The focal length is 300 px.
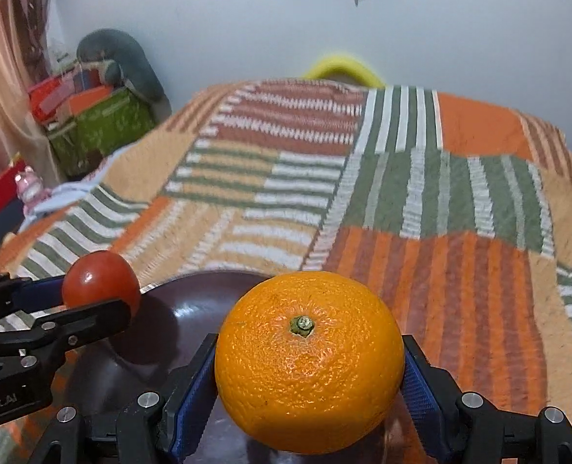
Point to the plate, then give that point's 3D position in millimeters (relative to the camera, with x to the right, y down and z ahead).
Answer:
(200, 304), at (-58, 47, 192)

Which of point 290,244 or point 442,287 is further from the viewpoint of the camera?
point 290,244

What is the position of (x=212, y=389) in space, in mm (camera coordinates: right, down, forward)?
(-26, 53, 91)

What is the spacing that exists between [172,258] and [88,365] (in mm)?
124

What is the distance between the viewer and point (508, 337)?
14.8cm

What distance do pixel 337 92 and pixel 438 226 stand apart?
29.7cm

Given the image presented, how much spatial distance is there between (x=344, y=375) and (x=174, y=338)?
14.2cm

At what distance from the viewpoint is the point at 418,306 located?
17.8 cm

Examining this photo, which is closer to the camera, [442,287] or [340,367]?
[340,367]

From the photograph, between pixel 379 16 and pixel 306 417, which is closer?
pixel 306 417

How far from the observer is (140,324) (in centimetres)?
18.2

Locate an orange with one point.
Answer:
[309, 370]

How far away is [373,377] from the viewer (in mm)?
76

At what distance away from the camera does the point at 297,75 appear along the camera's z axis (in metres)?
1.12

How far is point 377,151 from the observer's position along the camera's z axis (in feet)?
1.05

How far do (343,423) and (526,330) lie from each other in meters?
0.17

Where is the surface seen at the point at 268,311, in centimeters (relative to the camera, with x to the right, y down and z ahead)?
(-0.6, 2.5, 9.2)

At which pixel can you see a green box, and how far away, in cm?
[107, 126], 119.5 cm

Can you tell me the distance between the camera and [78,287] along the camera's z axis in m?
0.13

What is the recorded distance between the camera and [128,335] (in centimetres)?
17.7
